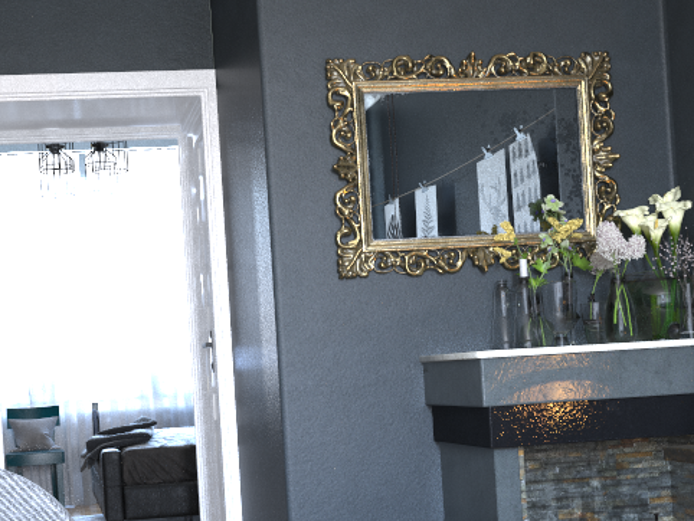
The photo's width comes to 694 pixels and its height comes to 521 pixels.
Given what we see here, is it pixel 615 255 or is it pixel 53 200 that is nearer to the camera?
pixel 615 255

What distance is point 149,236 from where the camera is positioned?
1005cm

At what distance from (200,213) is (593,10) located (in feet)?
7.76

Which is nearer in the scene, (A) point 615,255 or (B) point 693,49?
(A) point 615,255

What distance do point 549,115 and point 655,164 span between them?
443mm

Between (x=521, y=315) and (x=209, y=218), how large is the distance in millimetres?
1680

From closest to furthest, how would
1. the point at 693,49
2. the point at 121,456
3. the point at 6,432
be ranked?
the point at 693,49
the point at 121,456
the point at 6,432

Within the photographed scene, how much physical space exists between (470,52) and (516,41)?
201 mm

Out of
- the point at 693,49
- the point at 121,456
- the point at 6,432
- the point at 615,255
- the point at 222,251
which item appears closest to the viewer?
the point at 615,255

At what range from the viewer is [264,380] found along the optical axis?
473cm

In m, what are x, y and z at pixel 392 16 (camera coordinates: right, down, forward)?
(0.15, -0.86, 4.65)

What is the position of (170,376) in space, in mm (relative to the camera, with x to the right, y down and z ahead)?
(-1382, 907, 9918)

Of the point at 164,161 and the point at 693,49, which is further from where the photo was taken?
the point at 164,161

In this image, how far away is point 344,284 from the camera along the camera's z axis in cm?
451

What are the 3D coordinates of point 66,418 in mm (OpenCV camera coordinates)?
(-2169, 1218, 9702)

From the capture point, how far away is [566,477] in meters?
4.59

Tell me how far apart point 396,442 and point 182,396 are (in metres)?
5.66

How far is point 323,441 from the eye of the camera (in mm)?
4439

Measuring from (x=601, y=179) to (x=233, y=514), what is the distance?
2.08 metres

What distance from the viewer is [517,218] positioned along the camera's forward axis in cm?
466

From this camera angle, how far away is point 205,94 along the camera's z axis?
5.60 metres

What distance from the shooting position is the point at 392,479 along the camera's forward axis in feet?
14.7

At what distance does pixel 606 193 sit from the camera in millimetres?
4767
